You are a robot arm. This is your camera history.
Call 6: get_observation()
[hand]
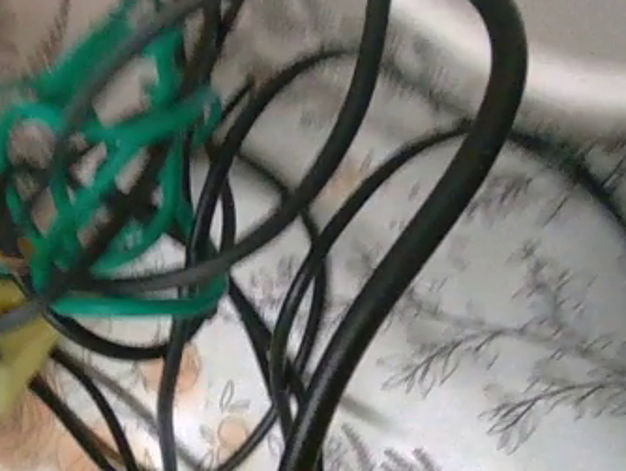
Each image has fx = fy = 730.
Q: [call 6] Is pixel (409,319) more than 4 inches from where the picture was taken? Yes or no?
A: yes
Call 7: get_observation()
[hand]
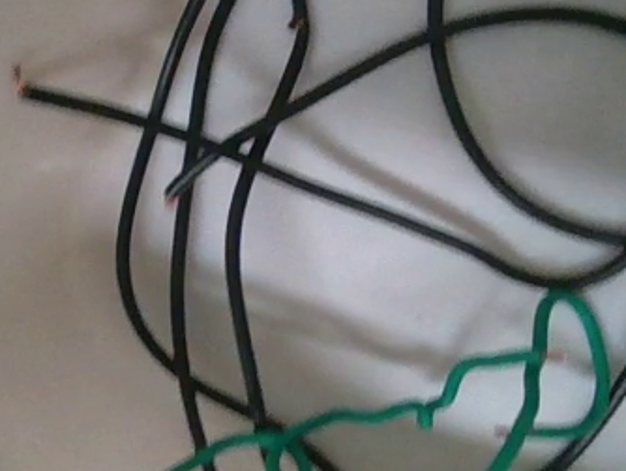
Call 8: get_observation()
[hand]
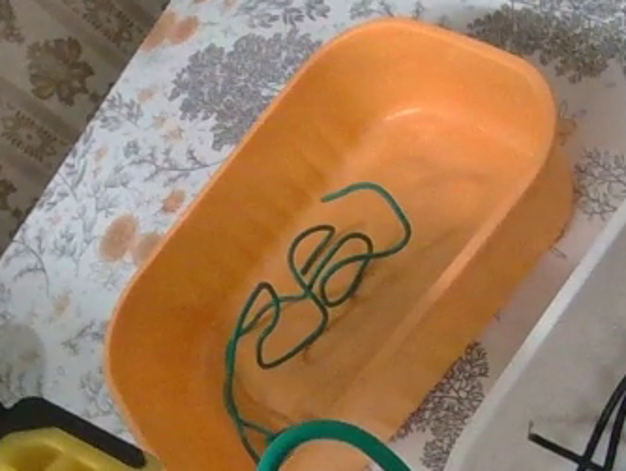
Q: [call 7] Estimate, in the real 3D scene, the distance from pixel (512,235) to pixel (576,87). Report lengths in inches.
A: 1.3
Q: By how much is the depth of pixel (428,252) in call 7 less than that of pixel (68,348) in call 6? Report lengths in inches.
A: 1.9
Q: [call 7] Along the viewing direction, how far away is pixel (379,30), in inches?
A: 6.1
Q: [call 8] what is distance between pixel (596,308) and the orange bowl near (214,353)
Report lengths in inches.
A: 9.0
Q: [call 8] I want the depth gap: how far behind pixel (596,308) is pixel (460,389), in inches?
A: 2.8
